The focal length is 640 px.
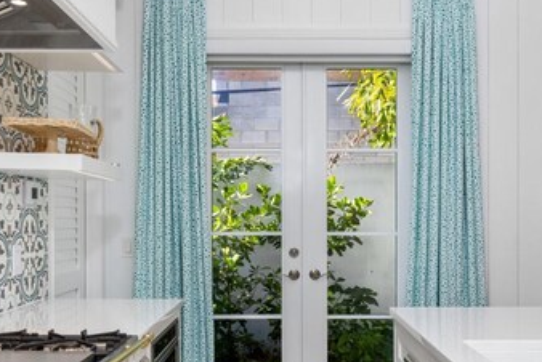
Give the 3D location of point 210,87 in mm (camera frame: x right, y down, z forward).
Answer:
(-357, -555, 3879)

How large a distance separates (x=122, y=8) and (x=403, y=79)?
5.52ft

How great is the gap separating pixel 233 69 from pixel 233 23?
0.92 ft

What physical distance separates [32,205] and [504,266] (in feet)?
8.41

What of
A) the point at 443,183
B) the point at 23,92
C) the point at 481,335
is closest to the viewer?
the point at 481,335

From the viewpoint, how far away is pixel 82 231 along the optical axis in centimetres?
367

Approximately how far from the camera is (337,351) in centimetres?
378

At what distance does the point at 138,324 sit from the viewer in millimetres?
2184

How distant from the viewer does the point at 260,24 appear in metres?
3.74

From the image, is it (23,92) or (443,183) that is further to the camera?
(443,183)

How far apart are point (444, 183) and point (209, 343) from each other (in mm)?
1608

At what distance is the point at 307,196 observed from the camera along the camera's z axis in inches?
150

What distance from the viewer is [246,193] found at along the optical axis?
12.6ft

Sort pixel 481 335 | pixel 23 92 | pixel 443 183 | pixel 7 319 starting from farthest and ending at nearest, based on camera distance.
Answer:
pixel 443 183
pixel 23 92
pixel 7 319
pixel 481 335

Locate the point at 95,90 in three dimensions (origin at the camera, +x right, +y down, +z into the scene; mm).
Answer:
(-1000, -512, 3720)

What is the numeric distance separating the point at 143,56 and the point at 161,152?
1.81ft

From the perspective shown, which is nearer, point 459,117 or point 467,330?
point 467,330

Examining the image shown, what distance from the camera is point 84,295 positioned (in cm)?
370

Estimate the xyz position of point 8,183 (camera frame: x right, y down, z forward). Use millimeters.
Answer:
(-1045, 12, 2581)

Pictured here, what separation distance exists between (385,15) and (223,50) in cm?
95

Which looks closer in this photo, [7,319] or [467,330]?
[467,330]

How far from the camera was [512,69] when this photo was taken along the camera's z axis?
3696 millimetres

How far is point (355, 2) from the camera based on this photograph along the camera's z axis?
3735mm
